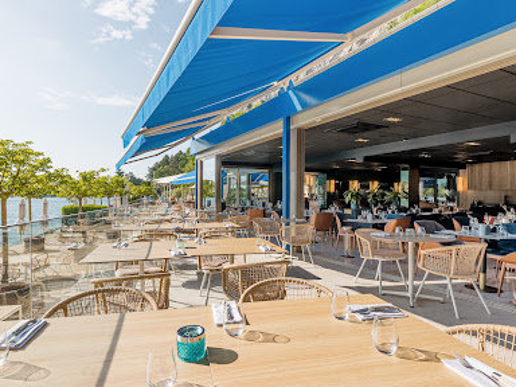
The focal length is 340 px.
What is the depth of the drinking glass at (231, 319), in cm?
144.8
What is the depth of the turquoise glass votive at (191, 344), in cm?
125.4
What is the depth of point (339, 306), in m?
1.708
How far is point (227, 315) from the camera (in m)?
1.632
